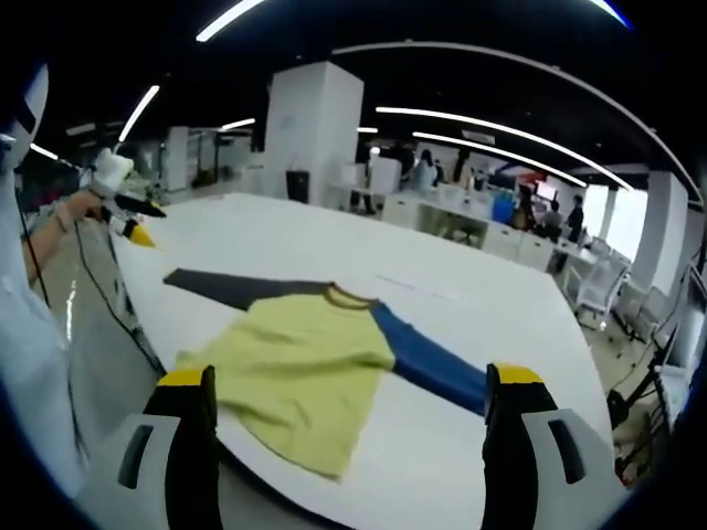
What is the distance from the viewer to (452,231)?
368.6 cm

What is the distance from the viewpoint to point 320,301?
0.523 metres

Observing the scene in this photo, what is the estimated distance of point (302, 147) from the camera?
2809 mm

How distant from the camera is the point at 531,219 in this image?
1908mm

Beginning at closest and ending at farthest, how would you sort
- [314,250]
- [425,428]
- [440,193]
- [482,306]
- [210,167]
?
[425,428] → [482,306] → [314,250] → [440,193] → [210,167]

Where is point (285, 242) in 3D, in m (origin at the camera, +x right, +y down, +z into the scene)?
(-0.237, -0.085, 0.847)

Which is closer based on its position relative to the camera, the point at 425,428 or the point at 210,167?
the point at 425,428

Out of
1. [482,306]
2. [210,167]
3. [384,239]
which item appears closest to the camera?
[482,306]

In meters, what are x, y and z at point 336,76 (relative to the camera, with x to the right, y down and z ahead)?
(-0.177, -2.603, 2.457)

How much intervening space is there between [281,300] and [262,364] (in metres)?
0.188

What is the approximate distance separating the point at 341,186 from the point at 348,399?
275.8 centimetres

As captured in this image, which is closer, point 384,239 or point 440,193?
point 384,239

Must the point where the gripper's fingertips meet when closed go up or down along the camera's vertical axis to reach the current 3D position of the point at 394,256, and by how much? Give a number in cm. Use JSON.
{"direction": "up", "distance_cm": 8.6}

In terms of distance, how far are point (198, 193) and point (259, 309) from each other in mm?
6583

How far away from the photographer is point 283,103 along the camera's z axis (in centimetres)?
268.9

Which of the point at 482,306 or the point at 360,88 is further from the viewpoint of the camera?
the point at 360,88

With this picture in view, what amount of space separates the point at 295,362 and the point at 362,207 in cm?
410.0

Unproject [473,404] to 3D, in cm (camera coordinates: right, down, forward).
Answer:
(19.8, 22.3, 28.7)

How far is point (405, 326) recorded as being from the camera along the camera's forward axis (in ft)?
1.546

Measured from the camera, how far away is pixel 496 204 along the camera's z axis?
2.072 metres

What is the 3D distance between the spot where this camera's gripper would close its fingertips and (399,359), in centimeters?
27.3

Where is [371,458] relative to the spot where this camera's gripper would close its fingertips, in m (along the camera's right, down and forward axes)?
(0.017, 0.186, 0.089)

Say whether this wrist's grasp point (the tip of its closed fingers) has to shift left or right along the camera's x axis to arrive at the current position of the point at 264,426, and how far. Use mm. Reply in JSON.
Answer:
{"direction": "left", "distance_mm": 122}

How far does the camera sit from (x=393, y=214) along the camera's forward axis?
8.397 ft

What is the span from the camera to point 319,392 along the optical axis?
0.307m

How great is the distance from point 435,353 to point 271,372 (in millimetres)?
294

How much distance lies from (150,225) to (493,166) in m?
7.345
